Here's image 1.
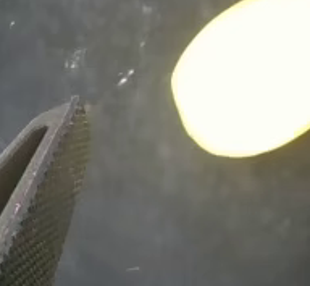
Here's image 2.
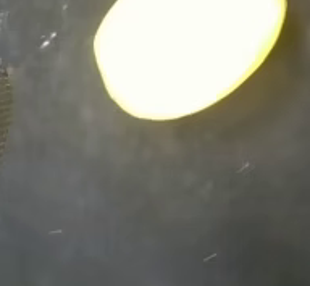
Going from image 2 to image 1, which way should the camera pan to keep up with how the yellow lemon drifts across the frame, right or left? right
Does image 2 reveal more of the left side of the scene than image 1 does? no
